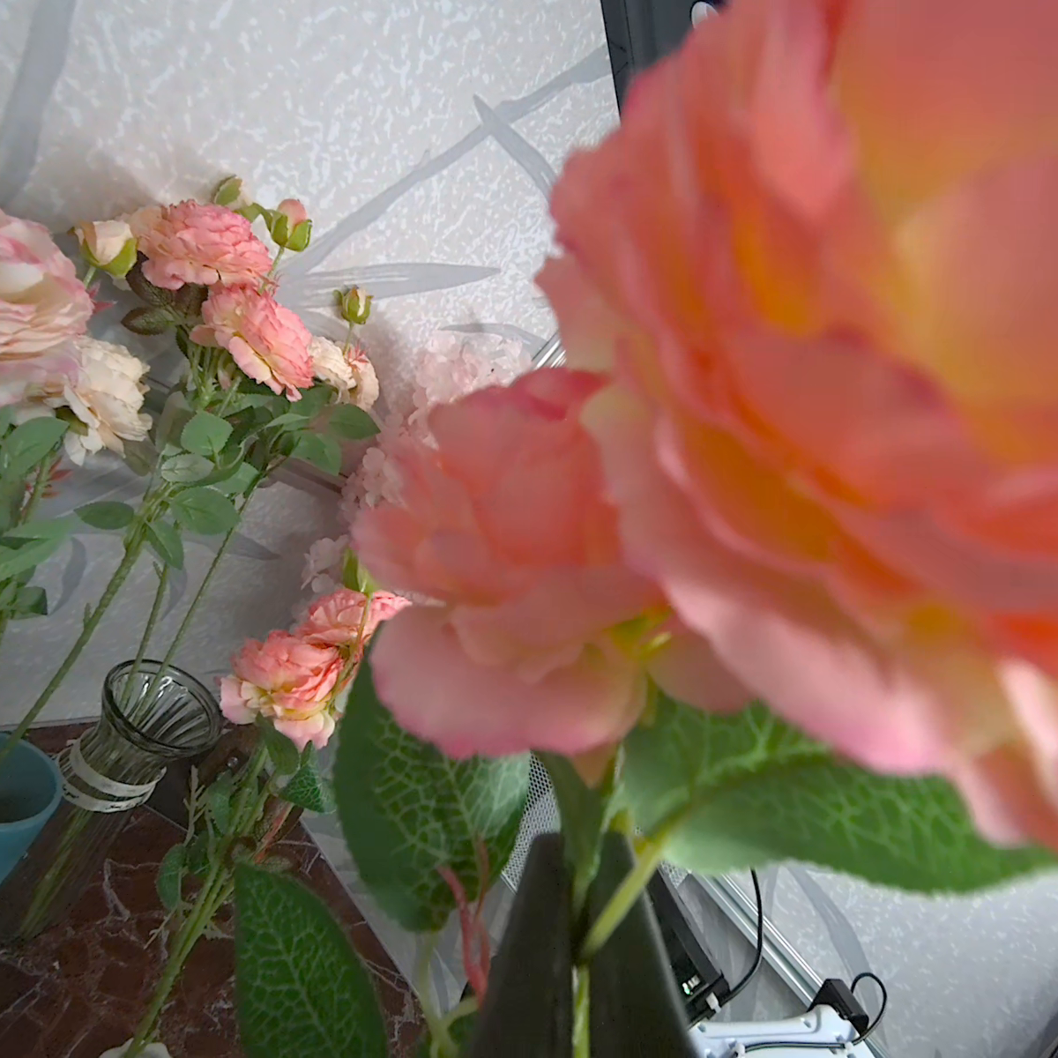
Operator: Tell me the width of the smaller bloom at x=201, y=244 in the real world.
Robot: Approximately 0.051 metres.
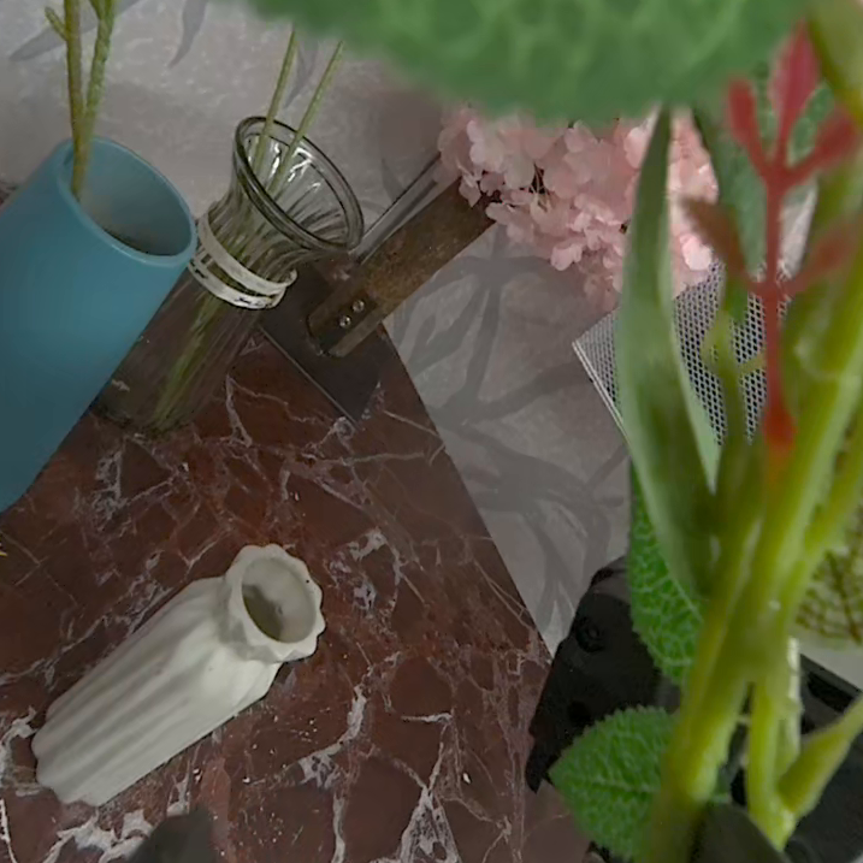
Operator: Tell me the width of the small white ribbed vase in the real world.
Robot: Approximately 0.056 metres.
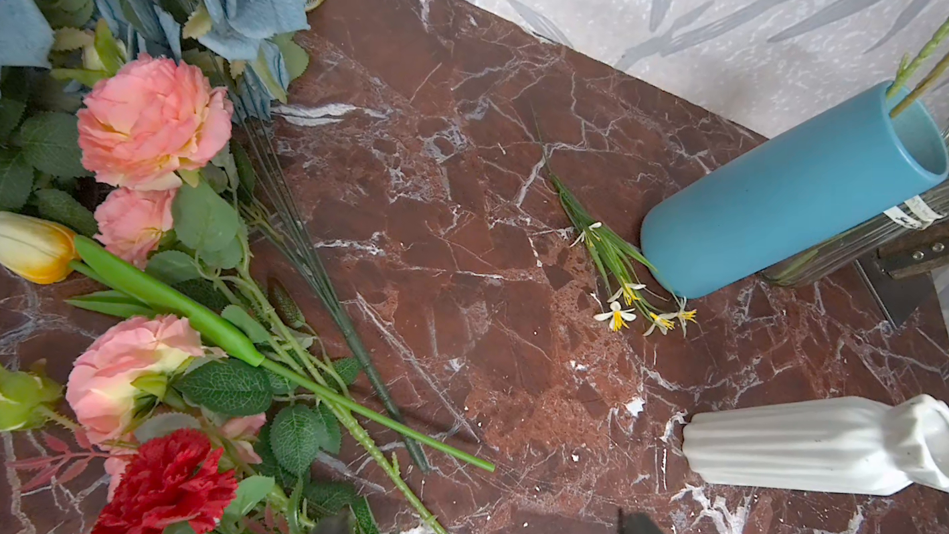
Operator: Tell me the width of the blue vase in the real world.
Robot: Approximately 0.083 metres.
